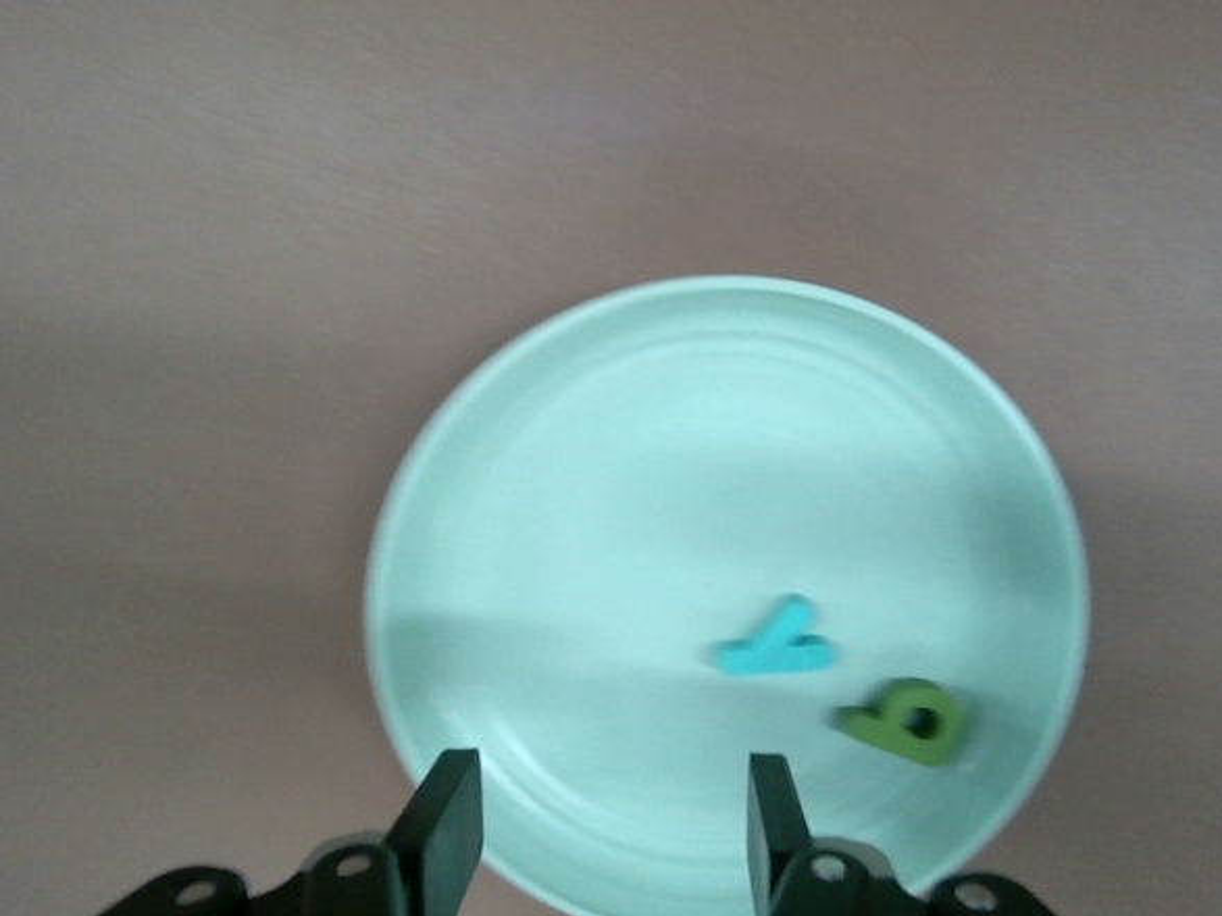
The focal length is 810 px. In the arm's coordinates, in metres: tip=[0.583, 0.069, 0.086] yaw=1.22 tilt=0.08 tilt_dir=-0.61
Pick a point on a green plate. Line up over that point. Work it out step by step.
Green plate: at (688, 438)
Spot straight below the gripper: (638, 646)
Gap right in the image ≈ 0.015 m
Gap up in the image ≈ 0.064 m
Image right, in the arm's axes = (cos(yaw), sin(yaw)) = (cos(1.22), sin(1.22)) = (0.344, 0.939)
Image up, in the arm's axes = (-sin(yaw), cos(yaw)) = (-0.939, 0.344)
Move = gap right · image right + gap up · image up = 0.015 · (0.344, 0.939) + 0.064 · (-0.939, 0.344) = (-0.055, 0.036) m
Target = tip + move = (0.583, 0.069) + (-0.055, 0.036) = (0.528, 0.105) m
Length of the move = √((-0.055)² + 0.036²) = 0.066 m
Already lined up (within 0.02 m)? 0.066 ≥ 0.02, so no
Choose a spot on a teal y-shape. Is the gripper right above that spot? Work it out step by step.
Teal y-shape: at (775, 648)
Spot straight below the gripper: (638, 646)
Gap right in the image ≈ 0.040 m
Gap up in the image ≈ 0.000 m
Image right, in the arm's axes = (cos(yaw), sin(yaw)) = (cos(1.22), sin(1.22)) = (0.344, 0.939)
Image up, in the arm's axes = (-sin(yaw), cos(yaw)) = (-0.939, 0.344)
Move = gap right · image right + gap up · image up = 0.040 · (0.344, 0.939) + 0.000 · (-0.939, 0.344) = (0.014, 0.038) m
Target = tip + move = (0.583, 0.069) + (0.014, 0.038) = (0.597, 0.107) m
Length of the move = √(0.014² + 0.038²) = 0.040 m
Lined up (within 0.02 m)? 0.040 ≥ 0.02, so no
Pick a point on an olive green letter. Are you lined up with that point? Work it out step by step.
Olive green letter: at (910, 719)
Spot straight below the gripper: (638, 646)
Gap right in the image ≈ 0.083 m
Gap up in the image ≈ -0.024 m
Image right, in the arm's axes = (cos(yaw), sin(yaw)) = (cos(1.22), sin(1.22)) = (0.344, 0.939)
Image up, in the arm's axes = (-sin(yaw), cos(yaw)) = (-0.939, 0.344)
Move = gap right · image right + gap up · image up = 0.083 · (0.344, 0.939) + (-0.024) · (-0.939, 0.344) = (0.051, 0.070) m
Target = tip + move = (0.583, 0.069) + (0.051, 0.070) = (0.634, 0.139) m
Length of the move = √(0.051² + 0.070²) = 0.087 m
Lined up (within 0.02 m)? 0.087 ≥ 0.02, so no
